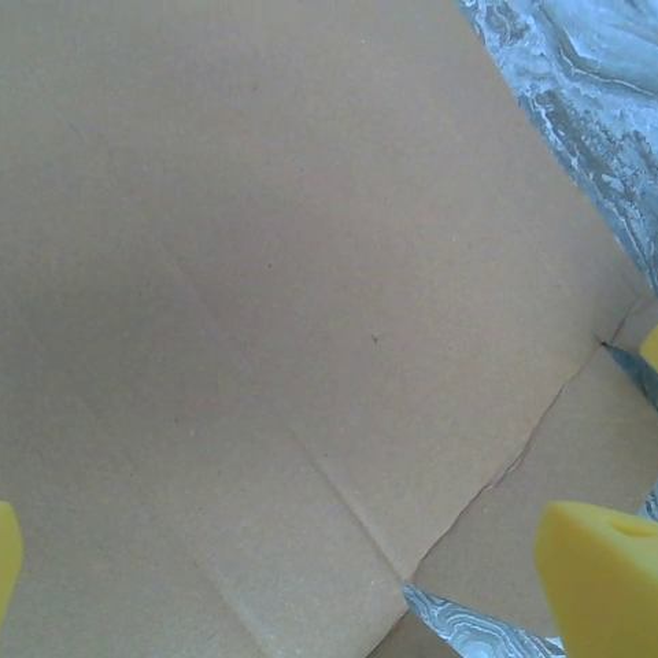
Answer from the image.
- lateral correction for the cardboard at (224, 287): Left 2cm.
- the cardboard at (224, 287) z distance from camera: 20cm.
